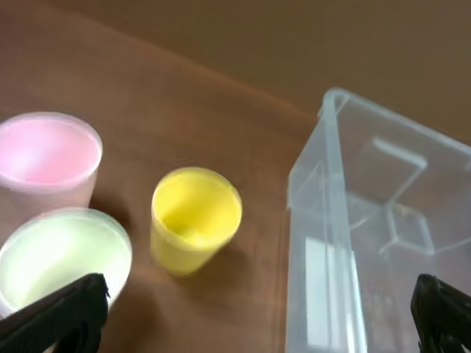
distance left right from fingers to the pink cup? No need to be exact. Left 20 cm.
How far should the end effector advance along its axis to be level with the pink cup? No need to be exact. About 19 cm.
